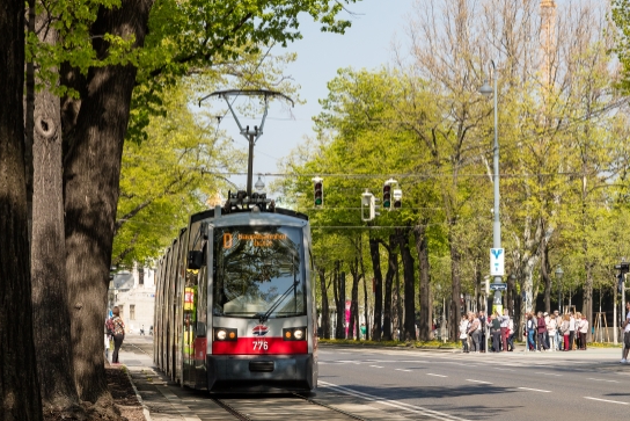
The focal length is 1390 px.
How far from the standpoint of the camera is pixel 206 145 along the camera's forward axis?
172 ft

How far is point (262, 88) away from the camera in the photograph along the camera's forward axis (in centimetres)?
3454

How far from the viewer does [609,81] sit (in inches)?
2300

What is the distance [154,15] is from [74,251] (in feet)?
15.4

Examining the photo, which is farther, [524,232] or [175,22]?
[524,232]

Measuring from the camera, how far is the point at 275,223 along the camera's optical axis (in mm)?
24907

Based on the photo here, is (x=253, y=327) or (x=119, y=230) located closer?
(x=253, y=327)

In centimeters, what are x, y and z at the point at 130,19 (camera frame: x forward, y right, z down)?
(1889, -248, -256)

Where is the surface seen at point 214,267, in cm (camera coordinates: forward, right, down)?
(2466, -177, 101)

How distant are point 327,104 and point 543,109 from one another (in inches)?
505

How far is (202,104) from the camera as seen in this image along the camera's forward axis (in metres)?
48.5

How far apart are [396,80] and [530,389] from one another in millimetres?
39006

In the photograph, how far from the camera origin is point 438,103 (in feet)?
196

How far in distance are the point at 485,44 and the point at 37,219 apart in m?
43.2

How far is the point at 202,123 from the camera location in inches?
2071

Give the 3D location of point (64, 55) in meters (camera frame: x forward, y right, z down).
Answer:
(15.39, -2.74, -1.69)

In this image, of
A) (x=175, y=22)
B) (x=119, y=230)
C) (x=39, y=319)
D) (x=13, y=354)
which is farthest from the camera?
(x=119, y=230)

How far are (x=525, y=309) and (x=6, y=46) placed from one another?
5392 centimetres

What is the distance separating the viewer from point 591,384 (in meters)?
28.1

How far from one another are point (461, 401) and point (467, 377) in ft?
29.0

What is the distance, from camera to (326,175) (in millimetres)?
68151

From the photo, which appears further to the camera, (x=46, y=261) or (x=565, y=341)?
(x=565, y=341)

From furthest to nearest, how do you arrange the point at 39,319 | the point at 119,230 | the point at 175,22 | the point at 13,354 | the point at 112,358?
the point at 119,230
the point at 112,358
the point at 175,22
the point at 39,319
the point at 13,354
